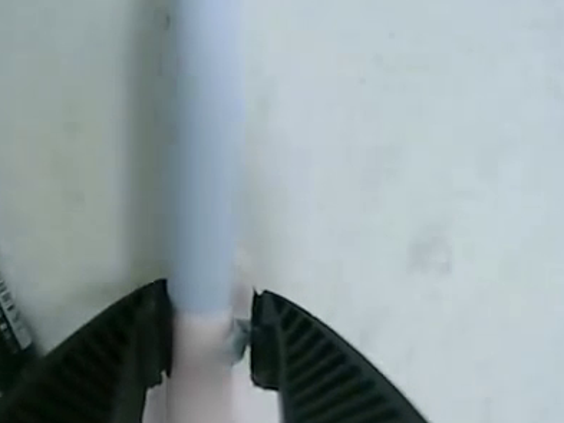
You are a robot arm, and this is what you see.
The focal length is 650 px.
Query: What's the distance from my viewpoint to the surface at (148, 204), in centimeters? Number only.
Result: 14.3
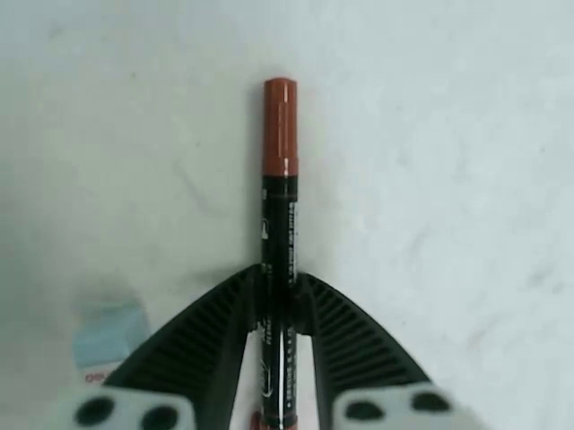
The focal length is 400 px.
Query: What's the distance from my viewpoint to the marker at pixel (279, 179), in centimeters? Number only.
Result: 12.3
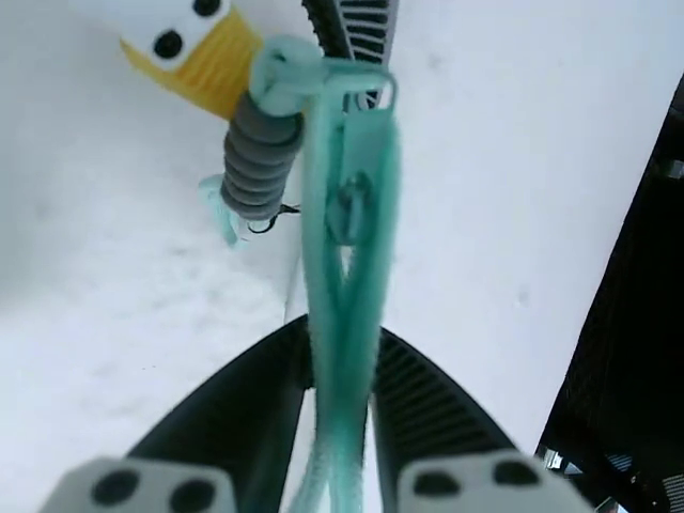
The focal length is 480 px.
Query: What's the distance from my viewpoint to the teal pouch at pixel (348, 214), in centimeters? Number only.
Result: 10.7
